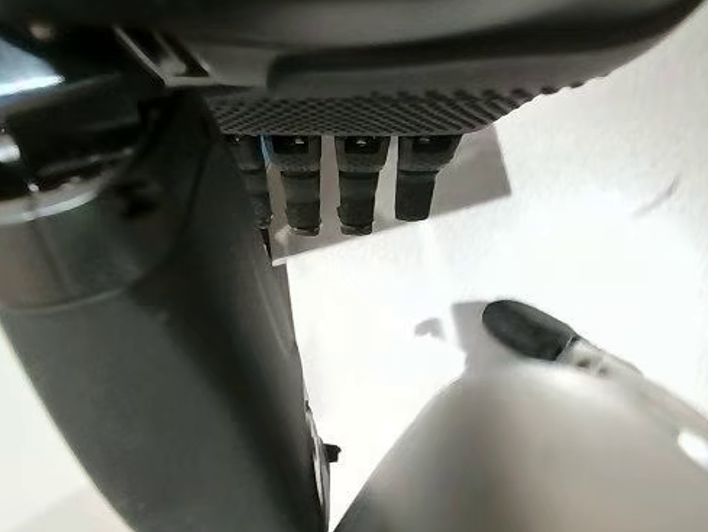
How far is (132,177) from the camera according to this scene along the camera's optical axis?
46mm

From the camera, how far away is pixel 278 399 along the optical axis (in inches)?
2.63

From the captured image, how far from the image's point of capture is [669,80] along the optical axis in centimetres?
63.7

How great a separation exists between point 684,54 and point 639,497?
2.369 ft

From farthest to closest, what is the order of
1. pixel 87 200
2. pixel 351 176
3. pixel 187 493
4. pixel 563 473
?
1. pixel 351 176
2. pixel 563 473
3. pixel 187 493
4. pixel 87 200

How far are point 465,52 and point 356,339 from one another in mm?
682

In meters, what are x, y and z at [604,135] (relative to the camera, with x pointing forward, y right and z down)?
(0.652, 0.347, -0.179)

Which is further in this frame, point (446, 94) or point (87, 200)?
point (446, 94)

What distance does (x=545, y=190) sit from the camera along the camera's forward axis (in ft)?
2.184

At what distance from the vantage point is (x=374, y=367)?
70.2 centimetres

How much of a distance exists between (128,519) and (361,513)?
5.6 centimetres

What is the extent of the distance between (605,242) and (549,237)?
69mm

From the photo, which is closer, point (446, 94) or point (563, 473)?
point (446, 94)

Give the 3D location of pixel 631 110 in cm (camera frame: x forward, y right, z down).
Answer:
(64.5, 37.9, -21.0)

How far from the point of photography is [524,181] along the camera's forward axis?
67.8cm

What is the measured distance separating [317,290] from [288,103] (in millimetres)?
706

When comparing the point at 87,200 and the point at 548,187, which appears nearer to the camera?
the point at 87,200

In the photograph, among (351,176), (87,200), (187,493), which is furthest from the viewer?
(351,176)

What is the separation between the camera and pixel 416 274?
71.3 cm

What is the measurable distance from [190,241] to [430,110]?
5.3cm

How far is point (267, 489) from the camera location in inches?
2.71

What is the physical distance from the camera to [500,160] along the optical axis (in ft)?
2.296

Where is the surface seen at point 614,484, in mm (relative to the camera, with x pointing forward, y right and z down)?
(117, 69, 58)
